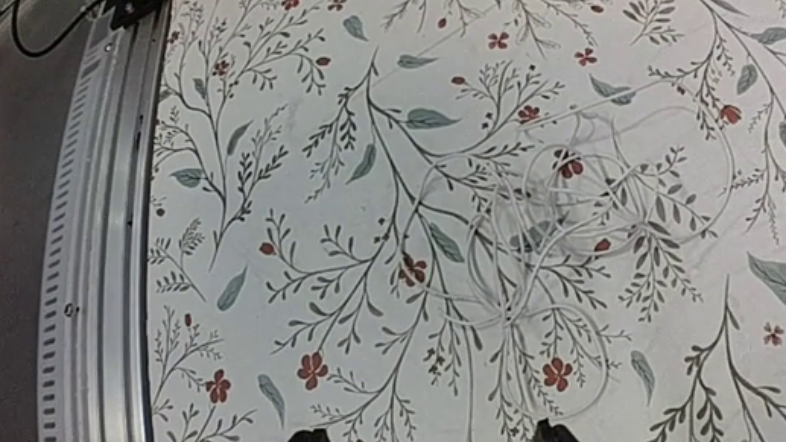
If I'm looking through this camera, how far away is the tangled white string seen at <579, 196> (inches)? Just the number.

9.7

